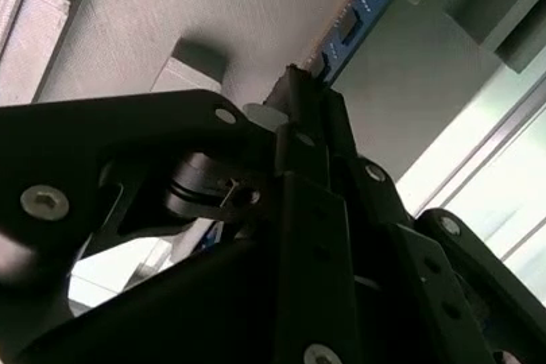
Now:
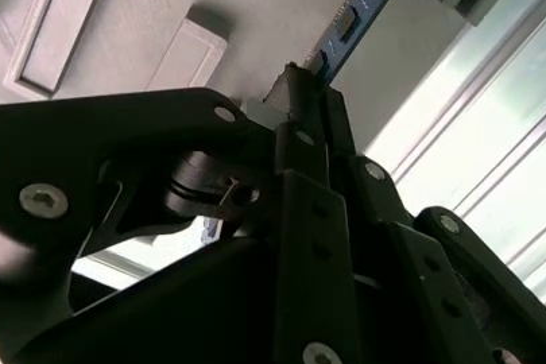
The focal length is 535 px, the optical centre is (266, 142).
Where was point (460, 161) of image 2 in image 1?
[487, 212]
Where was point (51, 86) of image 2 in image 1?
hidden
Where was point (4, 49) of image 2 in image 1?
out of view
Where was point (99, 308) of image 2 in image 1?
on the gripper
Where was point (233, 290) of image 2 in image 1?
on the gripper
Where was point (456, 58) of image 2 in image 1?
[487, 99]
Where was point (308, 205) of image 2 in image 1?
on the gripper
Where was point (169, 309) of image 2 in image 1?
on the gripper
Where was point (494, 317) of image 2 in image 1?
on the gripper
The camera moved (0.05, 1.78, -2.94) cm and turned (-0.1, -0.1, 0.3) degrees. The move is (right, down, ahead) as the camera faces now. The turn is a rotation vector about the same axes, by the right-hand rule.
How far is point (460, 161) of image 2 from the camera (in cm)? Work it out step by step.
In image 1: (487, 212)
Lens distortion: small
With the camera's turn undone = (487, 212) rotated by (0.1, 0.1, -0.3) degrees = (488, 210)
Disparity in y = 210 − 161 = 49 px
Pixels from centre = 210 − 142 = 68 px
Depth = (focal length × move down − pixels from centre × move ahead) ÷ disparity = (535 × 1.78 − 68 × (-2.94)) ÷ 49 = (952.3 − (-199.92)) ÷ 49 = 1152.22 ÷ 49 = 23.5 cm
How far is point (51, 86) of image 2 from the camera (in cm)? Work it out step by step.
In image 1: hidden, so can't triangulate
Estimated depth ≈ 20.1 cm
